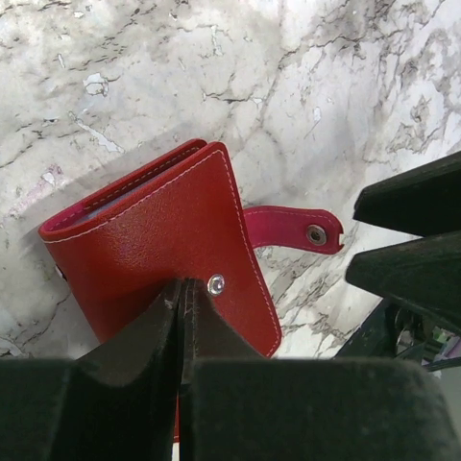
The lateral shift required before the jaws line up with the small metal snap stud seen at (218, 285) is 1.3 centimetres to the right.
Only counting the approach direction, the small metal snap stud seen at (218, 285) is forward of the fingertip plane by 0.9 centimetres.
